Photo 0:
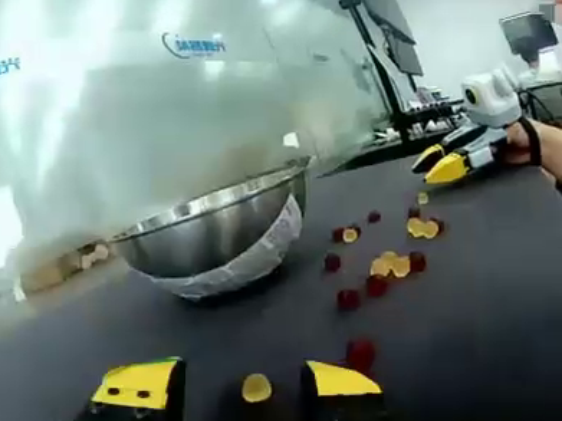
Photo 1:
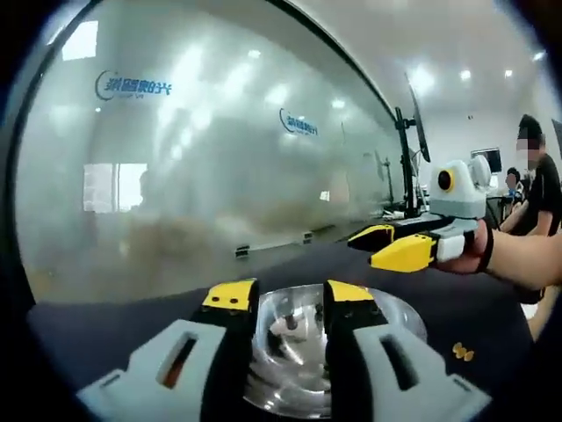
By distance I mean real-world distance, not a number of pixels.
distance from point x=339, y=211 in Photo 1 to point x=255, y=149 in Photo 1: 0.654 m.
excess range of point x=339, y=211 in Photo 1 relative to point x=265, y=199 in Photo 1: 0.416 m.
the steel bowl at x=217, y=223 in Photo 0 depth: 0.213 m.
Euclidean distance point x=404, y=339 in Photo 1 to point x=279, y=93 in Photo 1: 0.803 m.
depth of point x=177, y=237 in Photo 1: 0.402 m.
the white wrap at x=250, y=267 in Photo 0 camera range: 0.243 m.
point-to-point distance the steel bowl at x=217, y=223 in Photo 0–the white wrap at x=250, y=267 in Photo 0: 0.052 m.
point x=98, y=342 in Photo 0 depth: 0.239 m.
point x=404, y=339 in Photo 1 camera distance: 0.043 m.
